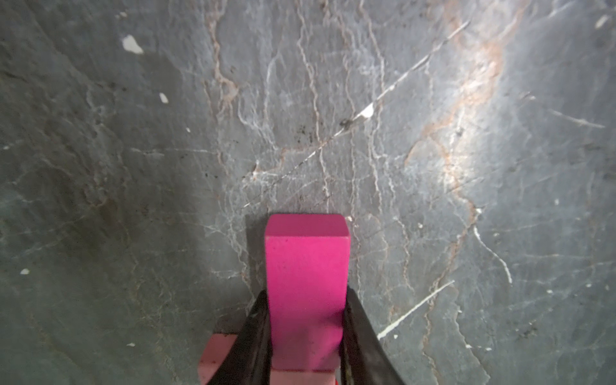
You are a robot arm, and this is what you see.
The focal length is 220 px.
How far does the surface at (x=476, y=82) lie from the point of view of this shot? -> 67 mm or so.
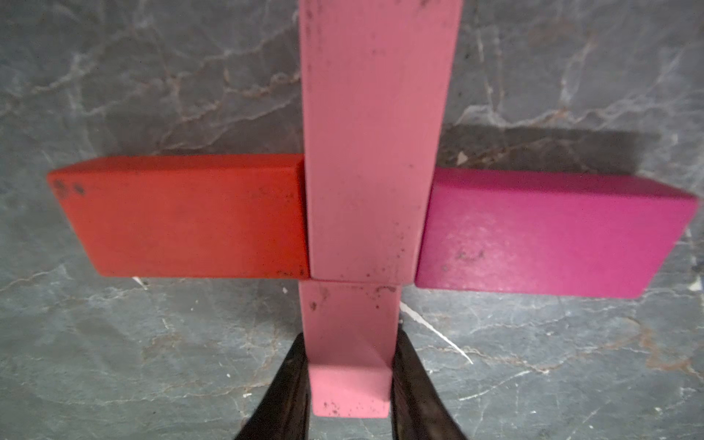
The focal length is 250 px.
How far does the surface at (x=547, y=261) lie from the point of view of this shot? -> 62 mm or so.
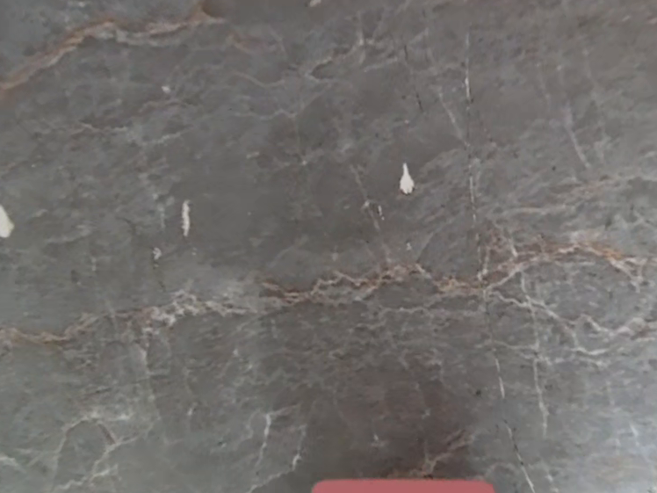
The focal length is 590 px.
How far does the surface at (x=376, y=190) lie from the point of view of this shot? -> 101 mm or so.
